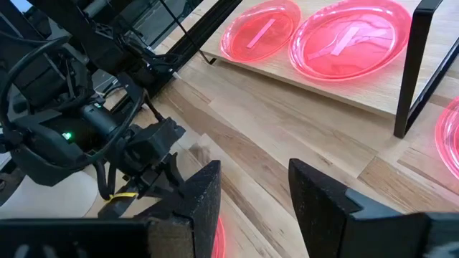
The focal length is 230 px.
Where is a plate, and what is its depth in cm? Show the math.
Location: (260, 31)
Edge pixels: (222, 51), (300, 12)
Span in pixels = √((300 - 222)² + (51 - 12)²) = 87 px
Physical span ≈ 15.6 cm
Distance from the camera = focal length × physical span / span in pixels = 230 × 15.6 / 87 = 41.2 cm
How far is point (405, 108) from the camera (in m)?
0.238
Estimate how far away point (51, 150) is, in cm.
23.6
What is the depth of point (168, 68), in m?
0.577
